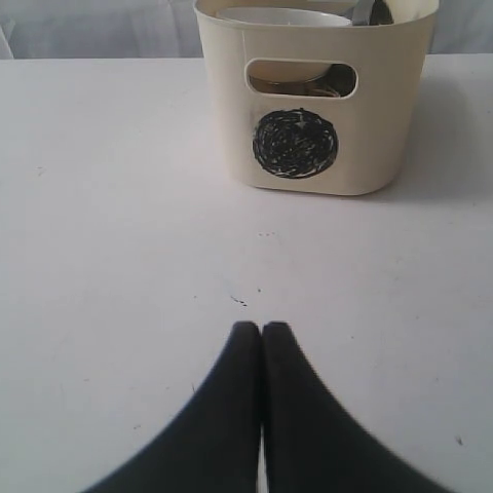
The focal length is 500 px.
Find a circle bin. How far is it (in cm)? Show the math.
Pixel: (336, 146)
Endpoints: (212, 97), (415, 97)
Size in the image = 415 - 212 = 203 px
Actual size ≈ 15.2 cm
Depth = focal length * actual size / size in the image = 500 * 15.2 / 203 = 37.4 cm
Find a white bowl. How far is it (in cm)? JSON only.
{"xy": [272, 71], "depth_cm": 37.3}
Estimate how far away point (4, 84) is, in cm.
64.5
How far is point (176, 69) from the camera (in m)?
0.664
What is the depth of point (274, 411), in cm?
8.1
